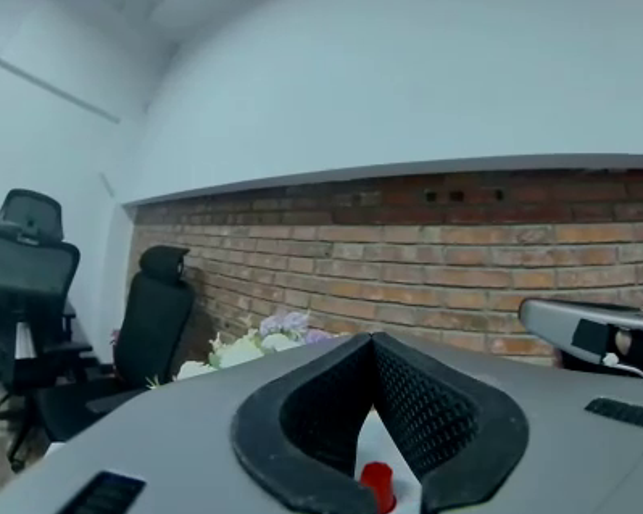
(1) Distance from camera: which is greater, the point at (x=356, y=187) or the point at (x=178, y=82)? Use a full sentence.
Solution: Of the point at (x=356, y=187) and the point at (x=178, y=82), the more remote from the camera is the point at (x=178, y=82).
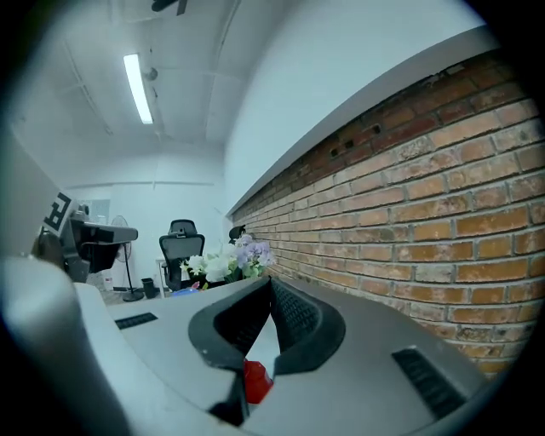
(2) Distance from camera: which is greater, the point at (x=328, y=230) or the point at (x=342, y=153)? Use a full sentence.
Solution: Of the point at (x=328, y=230) and the point at (x=342, y=153), the more remote from the camera is the point at (x=328, y=230).
